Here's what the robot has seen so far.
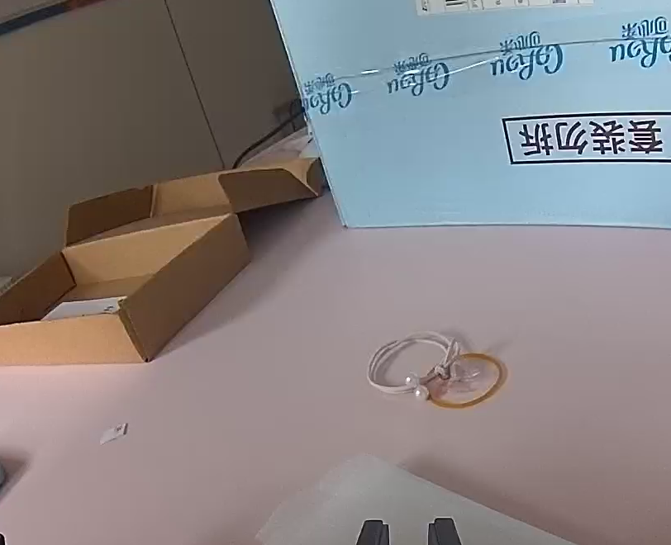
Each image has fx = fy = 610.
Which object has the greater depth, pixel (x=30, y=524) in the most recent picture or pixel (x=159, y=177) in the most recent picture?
pixel (x=159, y=177) in the most recent picture
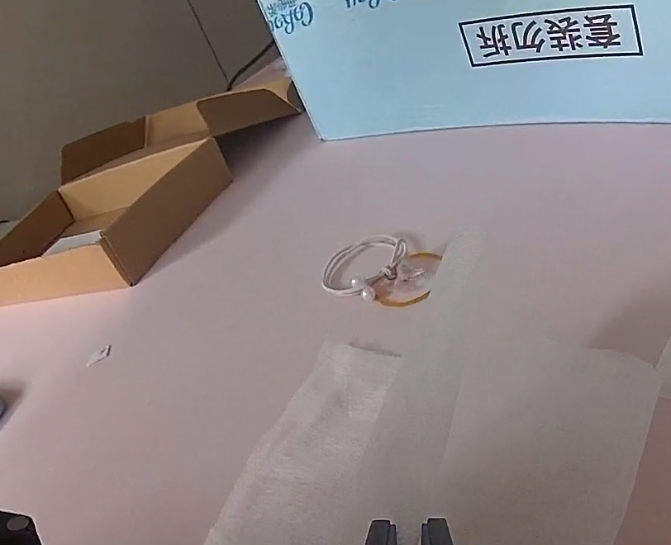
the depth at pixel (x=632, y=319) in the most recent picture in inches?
9.5
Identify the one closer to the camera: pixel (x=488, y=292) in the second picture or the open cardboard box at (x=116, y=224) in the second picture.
pixel (x=488, y=292) in the second picture
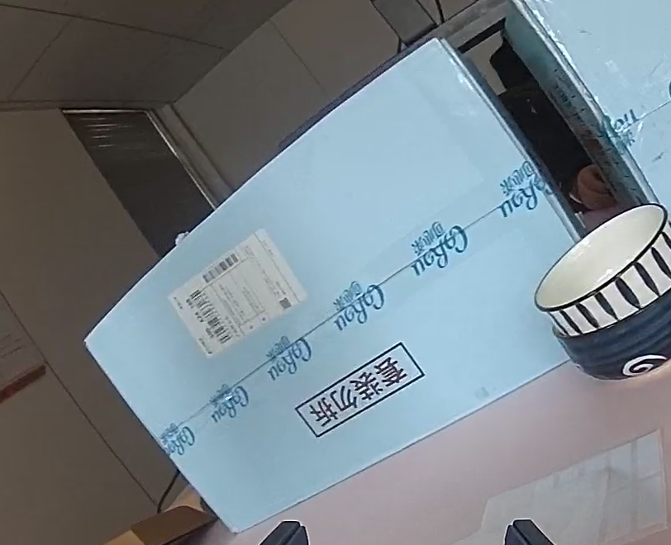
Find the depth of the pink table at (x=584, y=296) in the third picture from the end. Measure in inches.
13.9
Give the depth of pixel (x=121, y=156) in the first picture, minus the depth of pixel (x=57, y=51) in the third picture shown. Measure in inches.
-35.2
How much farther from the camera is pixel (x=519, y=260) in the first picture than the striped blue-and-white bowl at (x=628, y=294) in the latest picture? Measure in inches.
3.0
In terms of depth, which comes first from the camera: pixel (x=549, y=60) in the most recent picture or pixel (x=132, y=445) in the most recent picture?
pixel (x=549, y=60) in the most recent picture
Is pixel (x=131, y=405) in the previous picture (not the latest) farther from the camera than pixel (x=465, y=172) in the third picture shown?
No.
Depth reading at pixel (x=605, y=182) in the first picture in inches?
16.2
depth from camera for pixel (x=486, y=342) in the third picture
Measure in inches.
19.9
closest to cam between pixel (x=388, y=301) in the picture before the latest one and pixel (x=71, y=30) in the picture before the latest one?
pixel (x=388, y=301) in the picture before the latest one
